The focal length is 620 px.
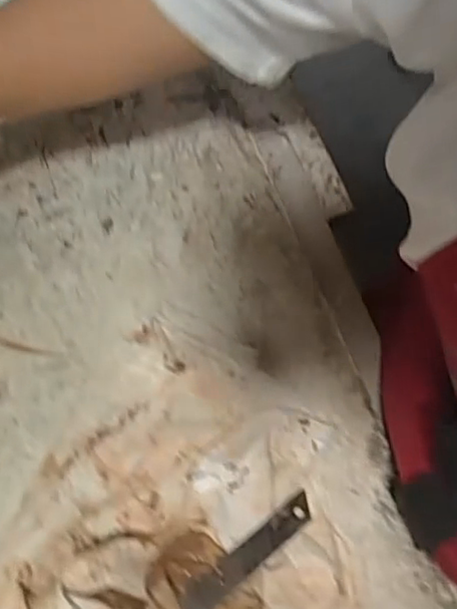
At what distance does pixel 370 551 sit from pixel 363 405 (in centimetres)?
8.6

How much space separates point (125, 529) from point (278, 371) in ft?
0.448

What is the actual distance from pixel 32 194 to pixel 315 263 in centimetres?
21.0

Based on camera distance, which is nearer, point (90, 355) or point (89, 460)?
point (89, 460)

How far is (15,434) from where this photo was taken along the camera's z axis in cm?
39.5

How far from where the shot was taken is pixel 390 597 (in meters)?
0.371

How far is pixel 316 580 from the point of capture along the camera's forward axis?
0.360 m

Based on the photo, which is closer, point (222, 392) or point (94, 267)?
point (222, 392)

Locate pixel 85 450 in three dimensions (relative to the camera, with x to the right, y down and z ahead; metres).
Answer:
(-0.084, 0.084, 0.352)

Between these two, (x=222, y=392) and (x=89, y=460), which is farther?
(x=222, y=392)

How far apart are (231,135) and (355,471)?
0.249 meters

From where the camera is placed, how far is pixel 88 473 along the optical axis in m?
0.349

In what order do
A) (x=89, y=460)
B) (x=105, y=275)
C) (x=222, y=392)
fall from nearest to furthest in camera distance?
1. (x=89, y=460)
2. (x=222, y=392)
3. (x=105, y=275)

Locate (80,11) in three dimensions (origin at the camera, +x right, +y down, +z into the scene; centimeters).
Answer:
(-7.5, -14.7, 30.2)

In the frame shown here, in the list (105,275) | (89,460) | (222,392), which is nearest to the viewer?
(89,460)

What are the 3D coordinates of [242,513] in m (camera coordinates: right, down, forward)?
(0.006, 0.123, 0.369)

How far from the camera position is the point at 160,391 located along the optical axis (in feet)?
1.219

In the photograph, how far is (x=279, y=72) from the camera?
1.115 ft

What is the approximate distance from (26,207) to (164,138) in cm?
11.3

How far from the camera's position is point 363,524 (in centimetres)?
38.2

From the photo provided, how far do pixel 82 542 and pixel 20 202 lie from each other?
0.779ft

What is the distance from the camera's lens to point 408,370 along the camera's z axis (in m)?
0.340

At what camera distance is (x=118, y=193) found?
44.4cm
